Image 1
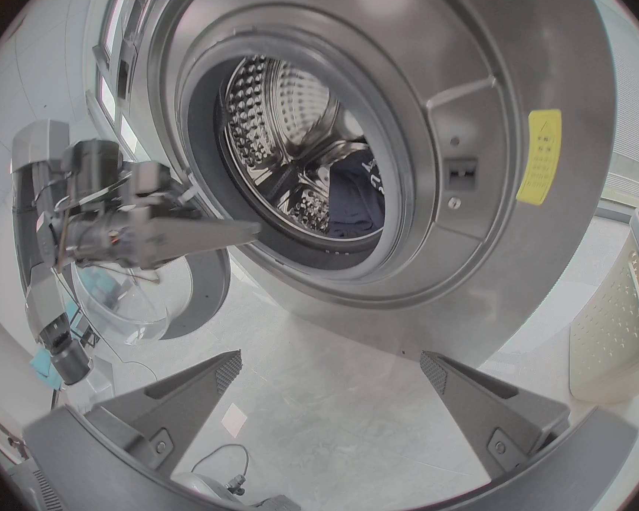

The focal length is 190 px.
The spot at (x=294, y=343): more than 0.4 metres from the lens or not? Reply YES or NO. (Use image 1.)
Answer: YES
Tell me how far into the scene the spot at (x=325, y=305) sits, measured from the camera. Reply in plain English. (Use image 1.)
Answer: Its depth is about 0.399 metres.
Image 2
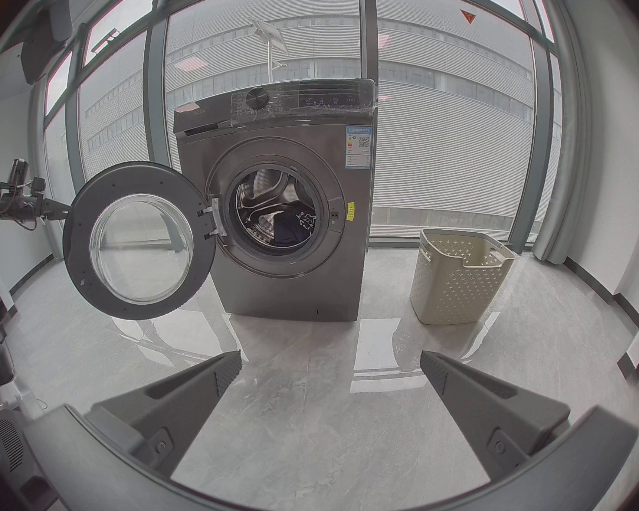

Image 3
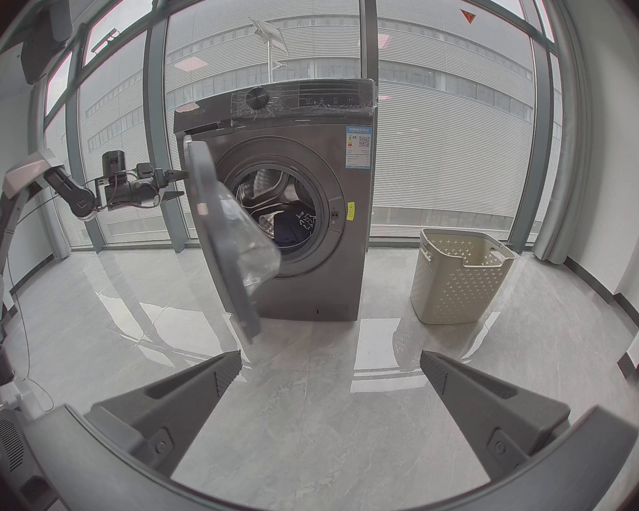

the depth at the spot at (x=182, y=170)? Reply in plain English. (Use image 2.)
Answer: 0.509 metres or so.
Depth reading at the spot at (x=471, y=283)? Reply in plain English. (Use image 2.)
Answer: That's 0.596 metres.
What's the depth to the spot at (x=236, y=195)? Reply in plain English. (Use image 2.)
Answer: Close to 0.578 metres.
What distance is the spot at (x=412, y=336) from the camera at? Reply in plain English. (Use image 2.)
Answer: Roughly 0.692 metres from the viewpoint.
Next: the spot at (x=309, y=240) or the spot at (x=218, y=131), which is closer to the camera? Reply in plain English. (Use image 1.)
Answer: The spot at (x=218, y=131) is in front.
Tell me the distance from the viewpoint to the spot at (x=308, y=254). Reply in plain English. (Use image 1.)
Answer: I'd say 0.342 metres.
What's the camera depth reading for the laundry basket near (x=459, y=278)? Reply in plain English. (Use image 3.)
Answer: Around 0.593 metres.
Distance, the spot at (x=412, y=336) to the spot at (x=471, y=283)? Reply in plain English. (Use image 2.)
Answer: Best guess: 0.312 metres.
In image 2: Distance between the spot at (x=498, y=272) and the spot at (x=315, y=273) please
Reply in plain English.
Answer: That's roughly 0.703 metres.
